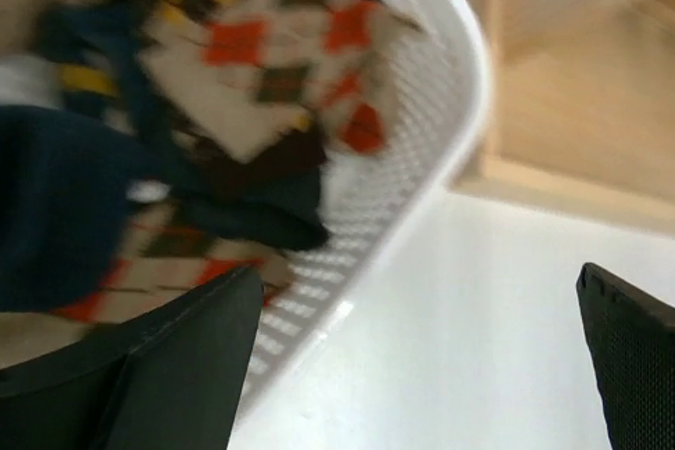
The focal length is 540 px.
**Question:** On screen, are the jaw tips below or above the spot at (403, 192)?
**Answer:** below

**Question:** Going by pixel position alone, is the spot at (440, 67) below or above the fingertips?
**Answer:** above

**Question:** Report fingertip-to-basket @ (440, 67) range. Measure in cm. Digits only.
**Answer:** 22.8

